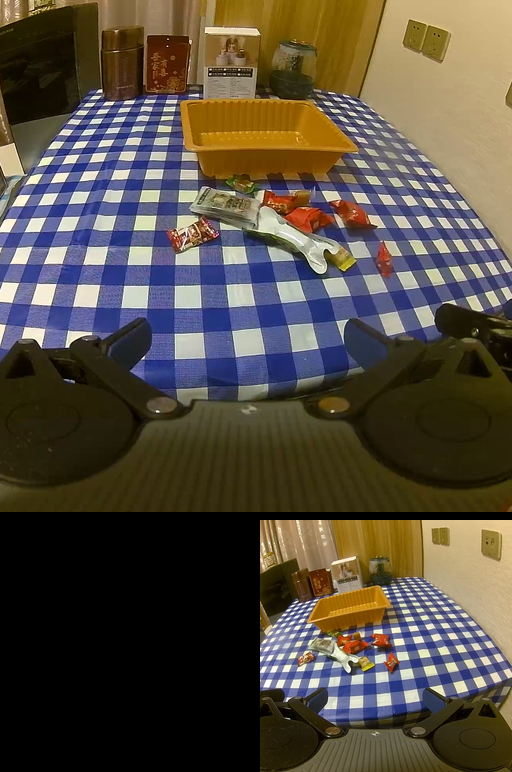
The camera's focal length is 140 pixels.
Out of the surface at (x=394, y=557) and the tray @ (x=356, y=616), which one is the farther away?
A) the tray @ (x=356, y=616)
B) the surface at (x=394, y=557)
B
Which is farther away in this picture, the surface at (x=338, y=706) or the surface at (x=457, y=663)?
A) the surface at (x=457, y=663)
B) the surface at (x=338, y=706)
A
Has the surface at (x=334, y=642) got more than 40 inches of space between it and the camera?
A) No
B) Yes
A
What is the true 3D distance from the tray @ (x=356, y=616) to the surface at (x=261, y=606)?
A) 57.3 inches
B) 83.8 inches
C) 122.4 inches
B
Give me the depth of the surface at (x=443, y=646).
A) 22.5 inches
B) 14.7 inches
C) 6.3 inches
D) 9.6 inches
B
Find the depth of the surface at (x=261, y=606).
A) 14.0 inches
B) 29.1 inches
C) 60.2 inches
C
Let me know the depth of the surface at (x=295, y=550).
A) 103.2 inches
B) 47.1 inches
B
